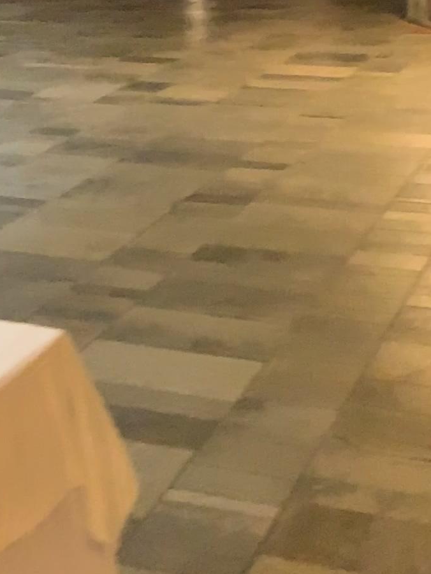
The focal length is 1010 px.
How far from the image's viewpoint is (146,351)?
10.7ft

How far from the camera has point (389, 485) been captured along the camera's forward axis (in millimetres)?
2515

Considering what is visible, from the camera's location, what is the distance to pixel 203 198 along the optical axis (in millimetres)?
4518

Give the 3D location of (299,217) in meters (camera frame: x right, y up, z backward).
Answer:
(0.35, 0.29, -4.24)

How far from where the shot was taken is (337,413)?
284 cm

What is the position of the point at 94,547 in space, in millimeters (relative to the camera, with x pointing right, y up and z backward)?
(-226, -487, -1933)

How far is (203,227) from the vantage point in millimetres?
4212

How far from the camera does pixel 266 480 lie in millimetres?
2572

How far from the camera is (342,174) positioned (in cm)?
469

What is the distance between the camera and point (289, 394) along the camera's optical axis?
9.68ft

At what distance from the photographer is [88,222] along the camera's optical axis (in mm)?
4345
